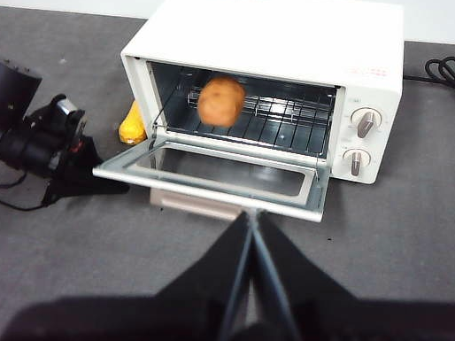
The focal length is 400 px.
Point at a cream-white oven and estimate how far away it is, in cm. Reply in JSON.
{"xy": [274, 20], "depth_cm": 56.6}
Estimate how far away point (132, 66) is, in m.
0.535
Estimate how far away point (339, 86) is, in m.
0.473
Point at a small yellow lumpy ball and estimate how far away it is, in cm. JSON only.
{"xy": [133, 123], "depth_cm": 65.9}
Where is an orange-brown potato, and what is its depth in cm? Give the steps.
Pixel: (222, 101)
Edge pixels: (198, 95), (242, 107)
Size in pixels = √((242 − 198)² + (107 − 95)²) = 46 px
Physical size ≈ 6.4 cm
Depth = focal length × physical size ÷ size in pixels = 400 × 6.4 ÷ 46 = 55.7 cm
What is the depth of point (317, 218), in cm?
49.0
